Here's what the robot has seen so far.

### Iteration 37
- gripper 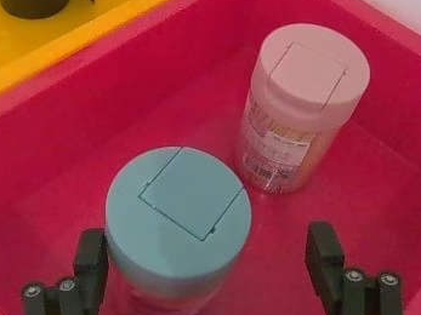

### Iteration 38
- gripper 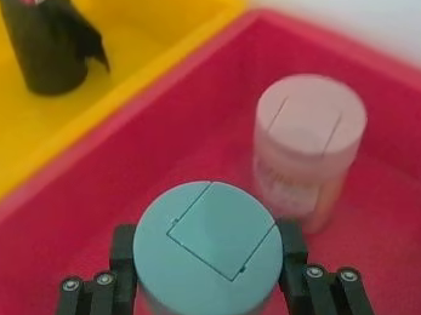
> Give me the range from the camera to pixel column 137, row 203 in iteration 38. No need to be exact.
Estimated at 280 mm.
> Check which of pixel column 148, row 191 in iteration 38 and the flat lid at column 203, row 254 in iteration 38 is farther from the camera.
The more distant is pixel column 148, row 191 in iteration 38.
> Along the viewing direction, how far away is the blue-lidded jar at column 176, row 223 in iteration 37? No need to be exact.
Depth: 151 mm.
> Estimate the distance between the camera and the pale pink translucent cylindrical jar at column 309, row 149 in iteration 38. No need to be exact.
Around 209 mm.
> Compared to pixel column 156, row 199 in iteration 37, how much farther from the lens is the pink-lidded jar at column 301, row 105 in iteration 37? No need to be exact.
My estimate is 38 mm.
